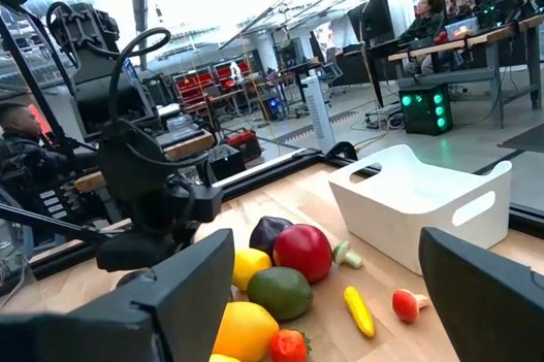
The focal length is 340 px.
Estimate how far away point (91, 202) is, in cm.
214.1
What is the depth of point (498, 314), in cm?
7.2
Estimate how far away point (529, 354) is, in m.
0.06
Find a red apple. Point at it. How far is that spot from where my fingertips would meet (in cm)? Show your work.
Where the fingertips would meet: pixel (328, 244), depth: about 10.9 cm
Red apple: pixel (301, 251), depth: about 37.5 cm
Forward = object depth - fingertip depth = 37.5 - 10.9 = 26.6 cm
Right of the fingertips: about -0.4 cm
Down from the fingertips: about 5.3 cm
Total distance = sqrt(forward^2 + right^2 + down^2) = sqrt(26.6^2 + (-0.4)^2 + 5.3^2) = 27.1 cm
